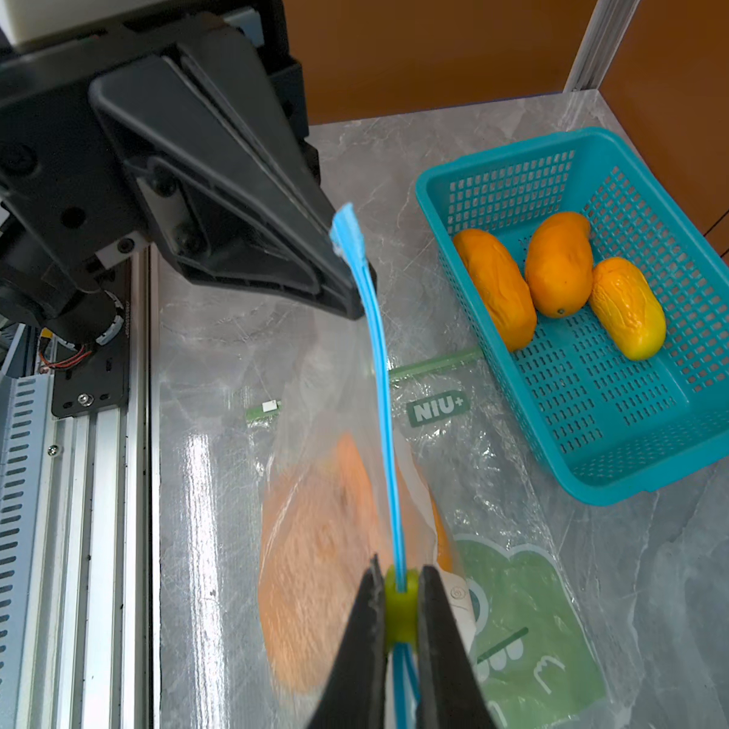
how wide is the orange fruit located at column 558, row 264, more than 40 mm? Yes or no?

yes

how big is the orange fruit located at column 558, row 264 lengthwise
[mm]

approx. 126 mm

Range to the orange fruit located at column 558, row 264 (mm)?

approx. 444 mm

